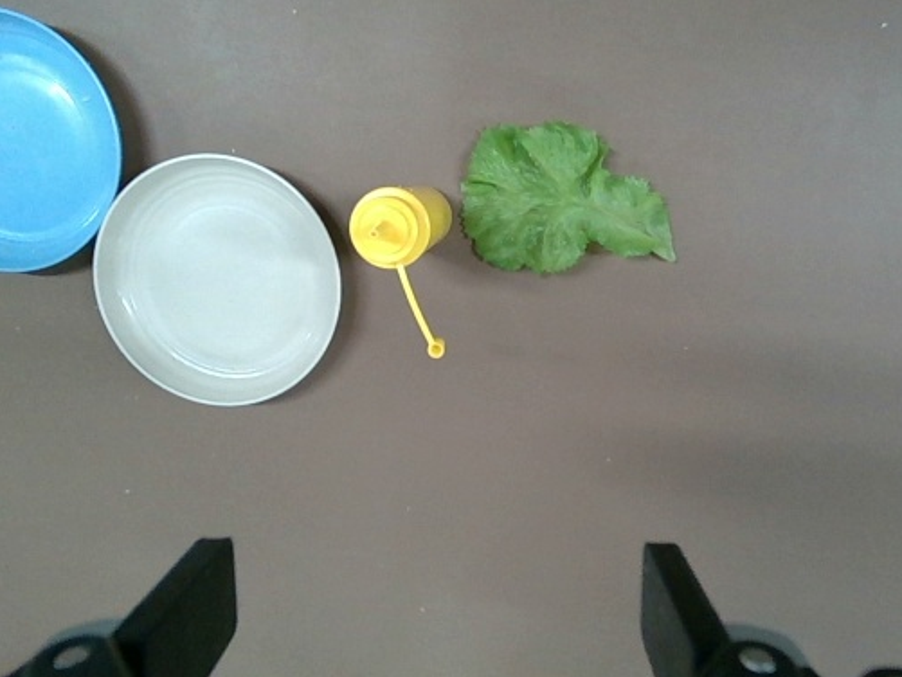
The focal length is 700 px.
Operator: Suppose the beige plate @ (220,279) gets nudged to the left in the picture; would it end up more centred?
Robot: no
Operator: To drag the yellow squeeze bottle @ (396,227) away from the green lettuce leaf, should I pull it rightward in the picture?
Robot: no
Operator: If a left-to-right scan line sweeps across the photo, does it pass the gripper after or before the green lettuce leaf?
Robot: before
Operator: Which way should the beige plate @ (220,279) slide to get farther from the centre of the photo, left or right?
Robot: left
